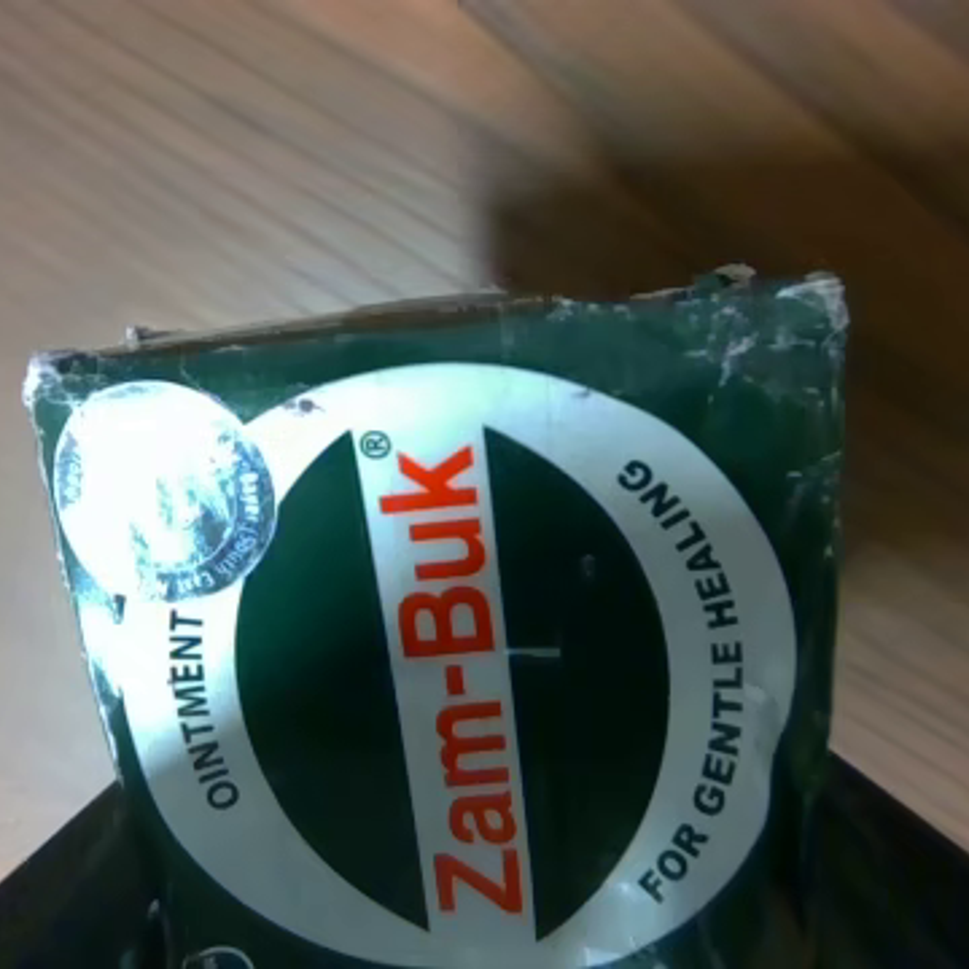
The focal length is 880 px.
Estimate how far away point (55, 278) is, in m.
0.149
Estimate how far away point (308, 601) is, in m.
0.069
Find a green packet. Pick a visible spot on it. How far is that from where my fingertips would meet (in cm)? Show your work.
Where the fingertips would meet: at (447, 801), depth ~ 9.5 cm
Green packet: at (448, 534), depth ~ 6.8 cm
Forward = object depth - fingertip depth = 6.8 - 9.5 = -2.7 cm
Right of the fingertips ~ 0.0 cm
Down from the fingertips ~ -3.1 cm
Distance = sqrt(forward**2 + right**2 + down**2) = sqrt((-2.7)**2 + 0.0**2 + (-3.1)**2) = 4.1 cm
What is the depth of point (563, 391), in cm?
6.6
